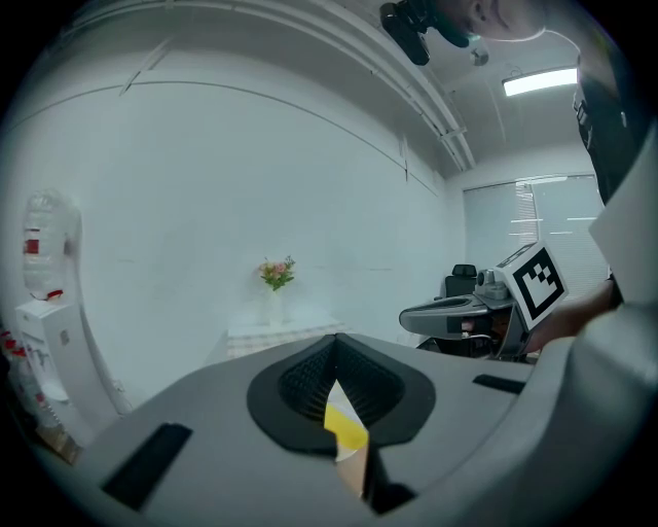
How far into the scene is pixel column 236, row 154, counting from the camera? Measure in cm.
approx. 65.0 cm
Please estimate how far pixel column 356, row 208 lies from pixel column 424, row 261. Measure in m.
approx. 1.022 m
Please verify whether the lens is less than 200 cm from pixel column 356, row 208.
yep
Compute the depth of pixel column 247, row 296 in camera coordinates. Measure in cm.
approx. 72.0 cm
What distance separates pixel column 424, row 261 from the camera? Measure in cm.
approx. 152.3 cm
